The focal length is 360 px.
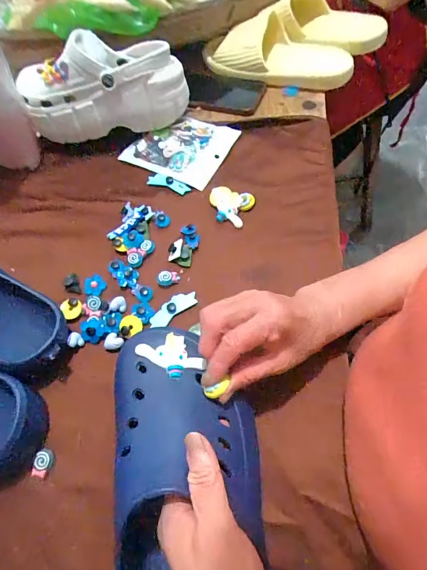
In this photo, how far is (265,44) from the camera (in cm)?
66.9

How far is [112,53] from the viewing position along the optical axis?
50.5cm

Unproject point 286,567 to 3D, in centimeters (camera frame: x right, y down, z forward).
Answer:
(5.6, 21.4, 27.4)

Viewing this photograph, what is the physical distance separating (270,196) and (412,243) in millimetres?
181

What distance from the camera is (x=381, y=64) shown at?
689mm

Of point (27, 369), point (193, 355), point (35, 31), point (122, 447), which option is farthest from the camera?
point (35, 31)

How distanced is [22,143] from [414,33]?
70.4 centimetres

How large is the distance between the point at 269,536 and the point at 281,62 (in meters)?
0.61

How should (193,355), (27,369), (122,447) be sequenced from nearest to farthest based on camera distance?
(122,447) < (193,355) < (27,369)

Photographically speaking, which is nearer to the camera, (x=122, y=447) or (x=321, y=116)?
(x=122, y=447)

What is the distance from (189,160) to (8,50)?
0.34m

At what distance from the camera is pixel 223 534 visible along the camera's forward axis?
205 millimetres

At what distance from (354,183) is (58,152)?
86.5 cm

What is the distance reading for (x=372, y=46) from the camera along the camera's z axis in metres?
0.58

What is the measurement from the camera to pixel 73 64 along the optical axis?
47.1 centimetres

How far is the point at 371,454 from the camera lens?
0.26 metres

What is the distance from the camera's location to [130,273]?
0.42 metres

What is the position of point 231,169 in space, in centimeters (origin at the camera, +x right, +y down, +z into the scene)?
(2.4, -16.0, 50.1)

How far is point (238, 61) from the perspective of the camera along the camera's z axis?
57.8 centimetres

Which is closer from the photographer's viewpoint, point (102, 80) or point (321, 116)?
point (102, 80)

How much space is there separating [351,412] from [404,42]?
70.3 cm

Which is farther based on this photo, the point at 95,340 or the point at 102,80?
the point at 102,80

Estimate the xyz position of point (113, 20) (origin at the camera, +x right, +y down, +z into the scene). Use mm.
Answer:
(-140, -369, 506)
